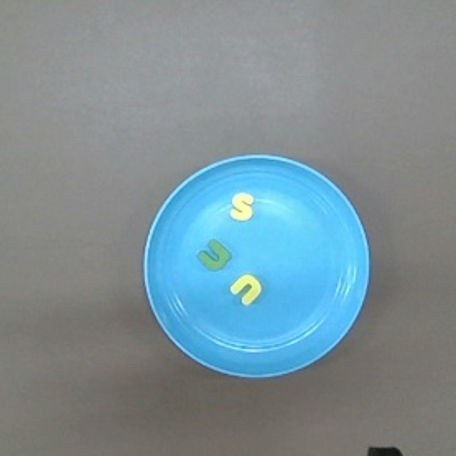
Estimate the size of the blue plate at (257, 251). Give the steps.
Actual size: about 19.6 cm
Edges: (144, 265), (367, 265)
Size in the image = 367 - 144 = 223 px
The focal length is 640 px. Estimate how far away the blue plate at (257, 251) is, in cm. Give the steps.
Distance from the camera = focal length * actual size / size in the image = 640 * 19.6 / 223 = 56.3 cm
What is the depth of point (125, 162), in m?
0.574
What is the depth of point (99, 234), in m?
0.579
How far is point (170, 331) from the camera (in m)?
0.562
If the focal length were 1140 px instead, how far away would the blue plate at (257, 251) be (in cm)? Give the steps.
Distance from the camera = focal length * actual size / size in the image = 1140 * 19.6 / 223 = 100.2 cm
